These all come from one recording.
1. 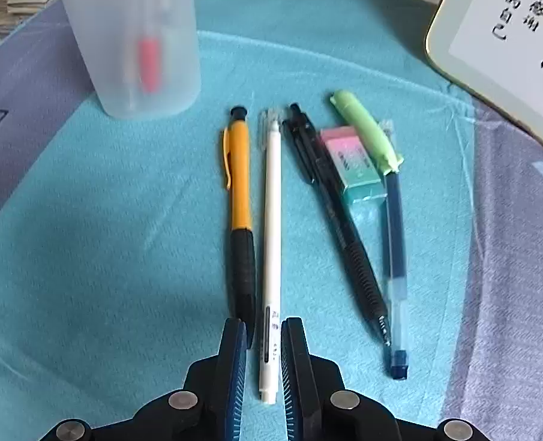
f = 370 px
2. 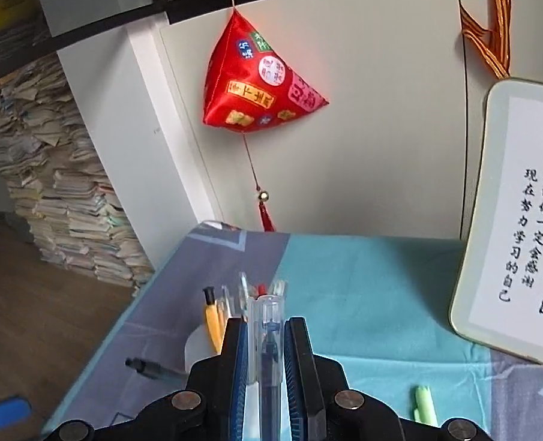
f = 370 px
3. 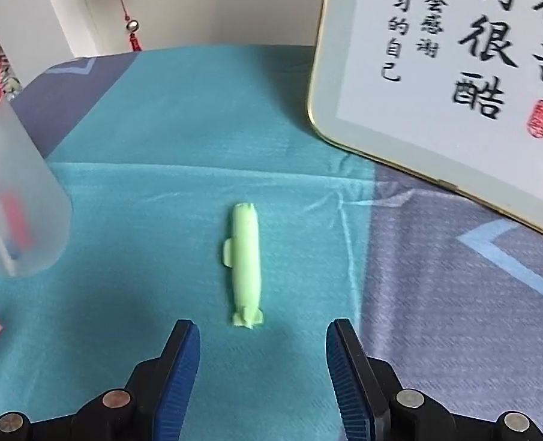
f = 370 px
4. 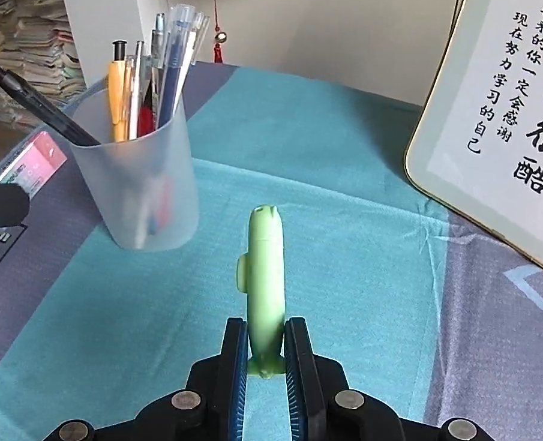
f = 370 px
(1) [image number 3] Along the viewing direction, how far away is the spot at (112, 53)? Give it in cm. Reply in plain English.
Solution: The distance between the lens and the spot at (112, 53) is 64.1 cm.
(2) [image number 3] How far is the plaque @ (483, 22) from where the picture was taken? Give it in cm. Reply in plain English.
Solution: Seen from the camera, the plaque @ (483, 22) lies at a depth of 14.8 cm.
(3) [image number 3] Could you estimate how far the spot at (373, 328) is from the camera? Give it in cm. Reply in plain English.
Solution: Looking through the camera, the spot at (373, 328) is about 15.5 cm away.
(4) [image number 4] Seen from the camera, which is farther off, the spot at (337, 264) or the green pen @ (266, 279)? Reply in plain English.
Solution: Of the spot at (337, 264) and the green pen @ (266, 279), the one sitting further away is the spot at (337, 264).
